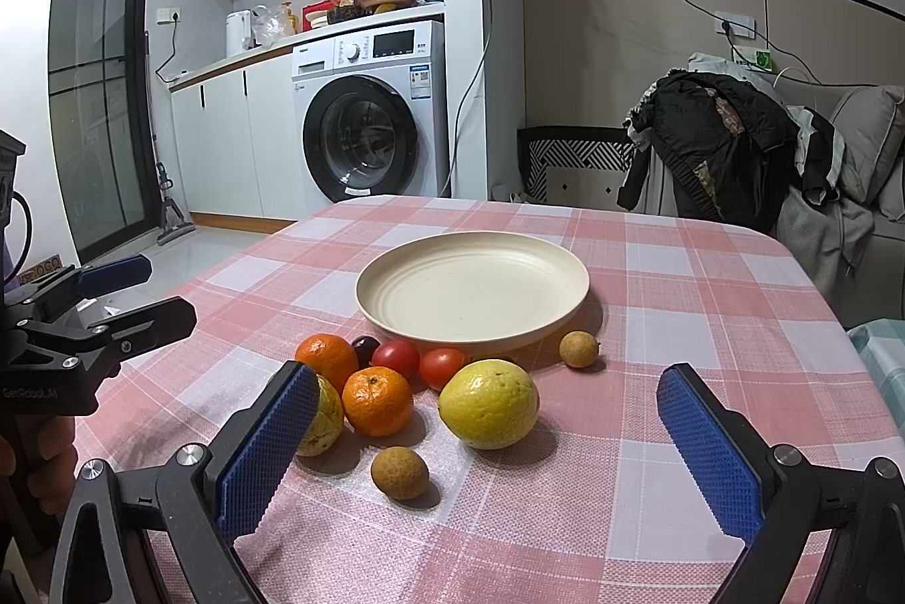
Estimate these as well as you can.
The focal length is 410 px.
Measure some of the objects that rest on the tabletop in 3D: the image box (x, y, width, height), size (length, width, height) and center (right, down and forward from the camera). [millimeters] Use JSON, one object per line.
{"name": "yellow lemon", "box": [438, 359, 101, 90], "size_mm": [48, 29, 48], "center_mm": [19, 61, 205]}

